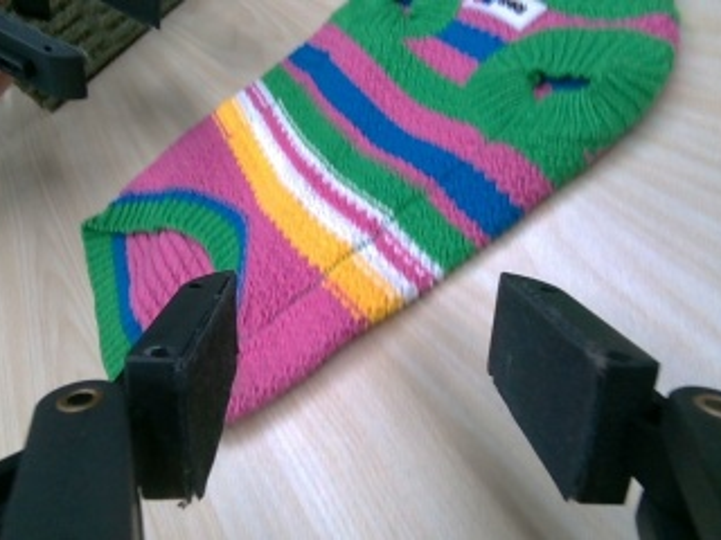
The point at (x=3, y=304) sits 26.5 cm from the camera.
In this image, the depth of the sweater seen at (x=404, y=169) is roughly 19.0 cm.
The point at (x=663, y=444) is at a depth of 6.7 cm.
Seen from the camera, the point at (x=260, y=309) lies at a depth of 18.2 cm.
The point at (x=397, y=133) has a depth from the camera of 20.5 cm.
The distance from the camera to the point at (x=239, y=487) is 16.4 cm.
